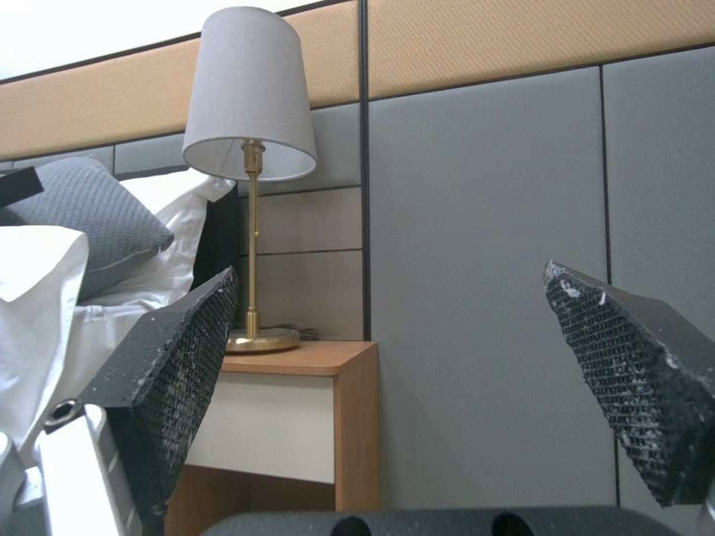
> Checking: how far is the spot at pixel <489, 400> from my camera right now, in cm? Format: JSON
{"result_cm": 76.2}
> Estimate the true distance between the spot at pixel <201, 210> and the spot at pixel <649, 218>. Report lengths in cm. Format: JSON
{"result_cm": 94.3}
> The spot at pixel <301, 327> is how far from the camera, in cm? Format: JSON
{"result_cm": 90.7}
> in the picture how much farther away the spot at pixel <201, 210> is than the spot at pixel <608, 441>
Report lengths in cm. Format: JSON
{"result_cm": 19.2}
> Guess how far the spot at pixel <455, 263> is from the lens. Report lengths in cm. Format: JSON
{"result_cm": 74.5}
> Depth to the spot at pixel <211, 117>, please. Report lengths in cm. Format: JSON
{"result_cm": 72.3}
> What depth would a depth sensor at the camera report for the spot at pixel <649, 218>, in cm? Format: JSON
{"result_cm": 62.7}
